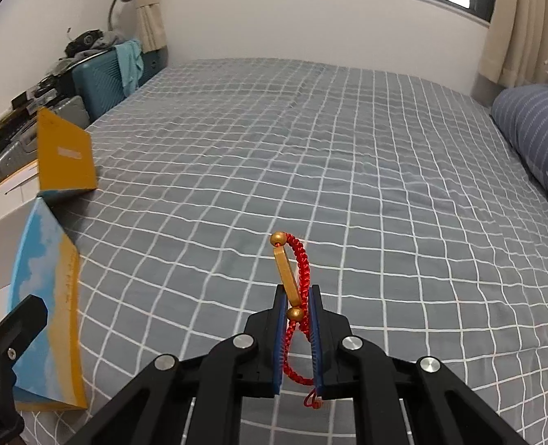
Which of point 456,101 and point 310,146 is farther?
point 456,101

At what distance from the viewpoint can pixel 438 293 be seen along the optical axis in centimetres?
24.3

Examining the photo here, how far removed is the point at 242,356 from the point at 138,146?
61.4cm

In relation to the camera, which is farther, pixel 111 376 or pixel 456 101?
pixel 456 101

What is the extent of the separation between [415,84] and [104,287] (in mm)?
1076

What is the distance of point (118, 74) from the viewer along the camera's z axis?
0.767 m

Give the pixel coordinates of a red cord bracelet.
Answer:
(298, 258)

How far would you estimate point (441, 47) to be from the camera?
2.146 ft

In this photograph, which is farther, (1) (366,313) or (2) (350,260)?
(2) (350,260)

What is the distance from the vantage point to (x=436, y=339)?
203 mm

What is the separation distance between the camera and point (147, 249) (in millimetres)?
303

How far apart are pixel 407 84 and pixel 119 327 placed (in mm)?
1050

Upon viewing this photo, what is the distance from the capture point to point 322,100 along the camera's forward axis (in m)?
0.688

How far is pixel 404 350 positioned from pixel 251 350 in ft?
0.685

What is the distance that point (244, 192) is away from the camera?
38.6cm

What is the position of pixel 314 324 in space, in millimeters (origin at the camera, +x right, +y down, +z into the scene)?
(14, 36, 84)

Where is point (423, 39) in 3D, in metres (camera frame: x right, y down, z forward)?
(0.559, -0.741, 0.664)

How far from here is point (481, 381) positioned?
0.517 ft
